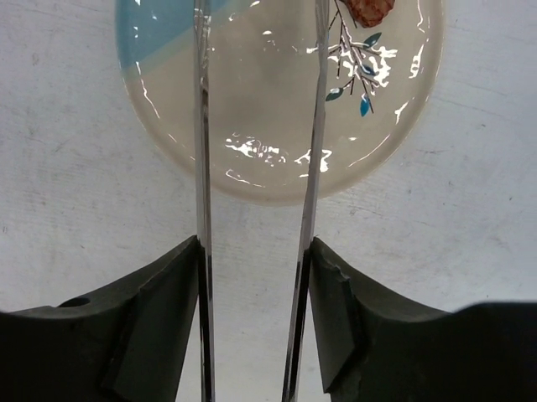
Prompt: Distance the end effector must still advance to come level with the food @ column 367, row 12?
[1] 4.9 cm
[2] 13.7 cm
[3] 2.9 cm
[4] 8.2 cm
Response: 2

Prompt: For alignment with the food @ column 367, row 12, what lateral step should the arm take?
[1] 6.6 cm right
[2] 6.6 cm left
Response: 1

